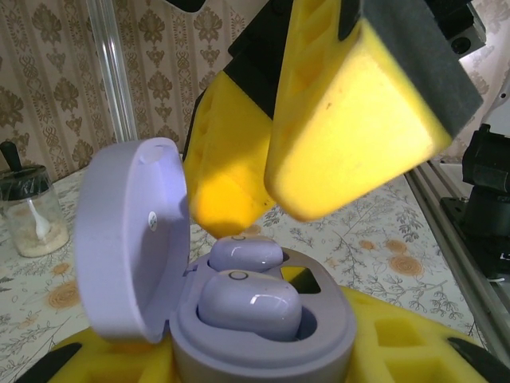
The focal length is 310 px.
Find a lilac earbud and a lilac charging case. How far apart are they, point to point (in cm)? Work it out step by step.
Lilac earbud: at (259, 303), depth ~ 5.8 cm
Lilac charging case: at (137, 301), depth ~ 5.1 cm
Difference in the image plane ~ 2.1 cm
Depth difference = 5.8 - 5.1 = 0.7 cm
Total distance = sqrt(difference in the image plane**2 + depth difference**2) = sqrt(2.1**2 + 0.7**2) = 2.2 cm
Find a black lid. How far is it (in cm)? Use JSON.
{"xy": [27, 183], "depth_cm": 37.8}
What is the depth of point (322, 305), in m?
0.07
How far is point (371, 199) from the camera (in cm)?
54.5
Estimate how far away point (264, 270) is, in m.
0.08
